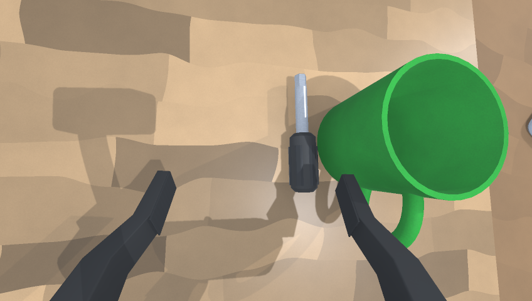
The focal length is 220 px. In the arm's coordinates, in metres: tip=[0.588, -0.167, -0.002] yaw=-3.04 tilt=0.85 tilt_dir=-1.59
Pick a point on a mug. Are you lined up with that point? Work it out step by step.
Mug: pixel (425, 133)
Spot straight below the gripper: (250, 178)
Error right in the image ≈ 0.127 m
Error up in the image ≈ 0.036 m
Image right, in the arm's axes = (cos(yaw), sin(yaw)) = (cos(-3.04), sin(-3.04)) = (-0.995, -0.101)
Image up, in the arm's axes = (-sin(yaw), cos(yaw)) = (0.101, -0.995)
Move = error right · image right + error up · image up = 0.127 · (-0.995, -0.101) + 0.036 · (0.101, -0.995) = (-0.123, -0.049) m
Goal = tip + move = (0.588, -0.167) + (-0.123, -0.049) = (0.465, -0.216) m
Length of the move = √((-0.123)² + (-0.049)²) = 0.132 m
Lined up (within 0.02 m)? 0.132 ≥ 0.02, so no
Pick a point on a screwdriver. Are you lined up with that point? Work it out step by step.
Screwdriver: pixel (302, 145)
Spot straight below the gripper: (250, 178)
Error right in the image ≈ 0.035 m
Error up in the image ≈ 0.026 m
Image right, in the arm's axes = (cos(yaw), sin(yaw)) = (cos(-3.04), sin(-3.04)) = (-0.995, -0.101)
Image up, in the arm's axes = (-sin(yaw), cos(yaw)) = (0.101, -0.995)
Move = error right · image right + error up · image up = 0.035 · (-0.995, -0.101) + 0.026 · (0.101, -0.995) = (-0.032, -0.029) m
Goal = tip + move = (0.588, -0.167) + (-0.032, -0.029) = (0.556, -0.196) m
Length of the move = √((-0.032)² + (-0.029)²) = 0.043 m
Lined up (within 0.02 m)? 0.043 ≥ 0.02, so no
